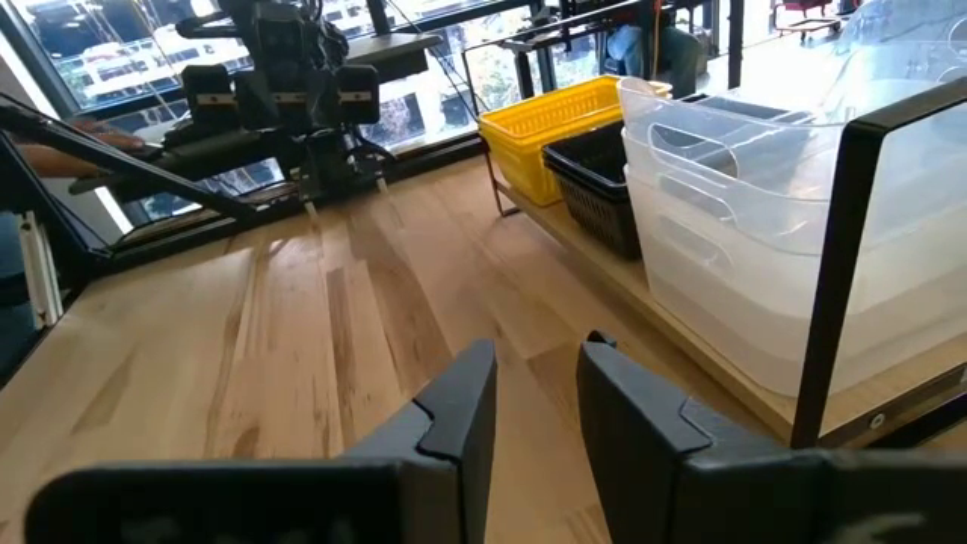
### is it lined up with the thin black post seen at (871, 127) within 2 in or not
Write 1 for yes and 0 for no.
0

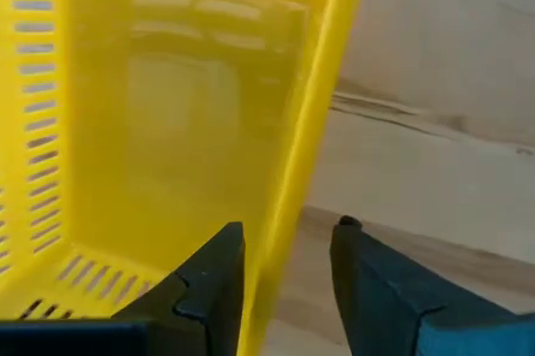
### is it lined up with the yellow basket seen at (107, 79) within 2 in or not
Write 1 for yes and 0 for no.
0

